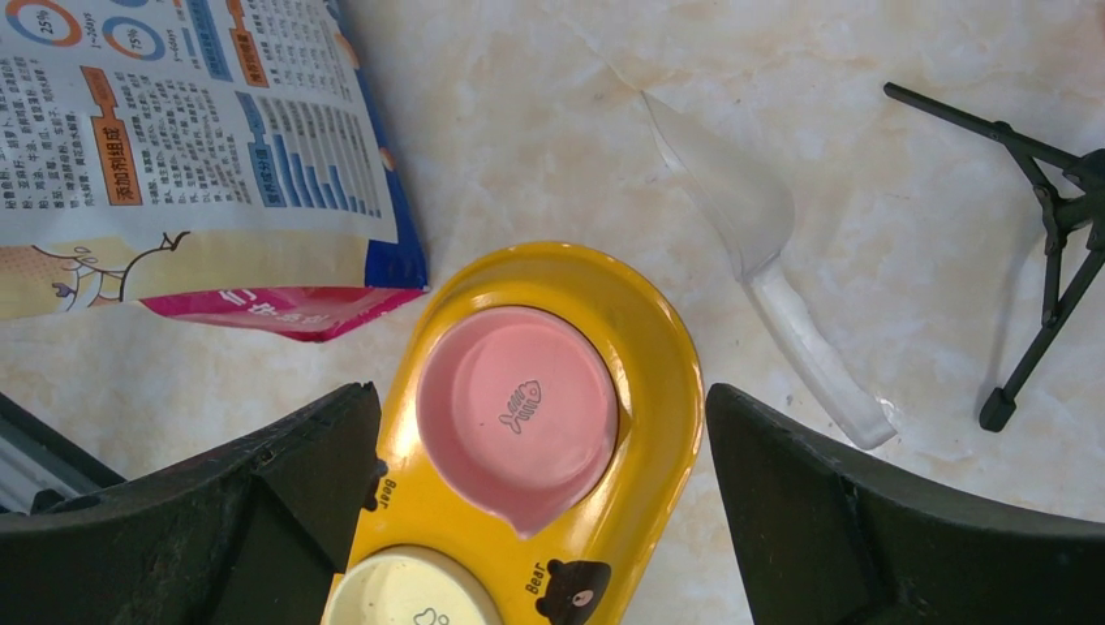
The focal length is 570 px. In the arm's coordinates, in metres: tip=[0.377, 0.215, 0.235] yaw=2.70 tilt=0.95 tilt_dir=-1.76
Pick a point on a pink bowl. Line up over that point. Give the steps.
Pink bowl: at (516, 409)
Spot straight below the gripper: (646, 366)
Offset right in the image ≈ -0.087 m
Offset up in the image ≈ -0.031 m
Image right, in the arm's axes = (cos(yaw), sin(yaw)) = (cos(2.70), sin(2.70)) = (-0.904, 0.427)
Image up, in the arm's axes = (-sin(yaw), cos(yaw)) = (-0.427, -0.904)
Move = offset right × image right + offset up × image up = -0.087 × (-0.904, 0.427) + (-0.031) × (-0.427, -0.904) = (0.092, -0.009) m
Goal = tip + move = (0.377, 0.215) + (0.092, -0.009) = (0.469, 0.206) m
Length of the move = √(0.092² + (-0.009)²) = 0.092 m
Lined up before moving (within 0.02 m)? 0.092 ≥ 0.02, so no
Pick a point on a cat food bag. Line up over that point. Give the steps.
Cat food bag: at (205, 201)
Spot straight below the gripper: (646, 366)
Offset right in the image ≈ -0.194 m
Offset up in the image ≈ 0.080 m
Image right, in the arm's axes = (cos(yaw), sin(yaw)) = (cos(2.70), sin(2.70)) = (-0.904, 0.427)
Image up, in the arm's axes = (-sin(yaw), cos(yaw)) = (-0.427, -0.904)
Move = offset right × image right + offset up × image up = -0.194 × (-0.904, 0.427) + 0.080 × (-0.427, -0.904) = (0.141, -0.155) m
Goal = tip + move = (0.377, 0.215) + (0.141, -0.155) = (0.518, 0.060) m
Length of the move = √(0.141² + (-0.155)²) = 0.210 m
Lined up before moving (within 0.02 m)? 0.210 ≥ 0.02, so no
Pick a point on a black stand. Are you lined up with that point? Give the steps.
Black stand: at (1071, 214)
Spot straight below the gripper: (646, 366)
Offset right in the image ≈ 0.201 m
Offset up in the image ≈ 0.075 m
Image right, in the arm's axes = (cos(yaw), sin(yaw)) = (cos(2.70), sin(2.70)) = (-0.904, 0.427)
Image up, in the arm's axes = (-sin(yaw), cos(yaw)) = (-0.427, -0.904)
Move = offset right × image right + offset up × image up = 0.201 × (-0.904, 0.427) + 0.075 × (-0.427, -0.904) = (-0.214, 0.018) m
Goal = tip + move = (0.377, 0.215) + (-0.214, 0.018) = (0.163, 0.233) m
Length of the move = √((-0.214)² + 0.018²) = 0.215 m
Lined up (within 0.02 m)? 0.215 ≥ 0.02, so no
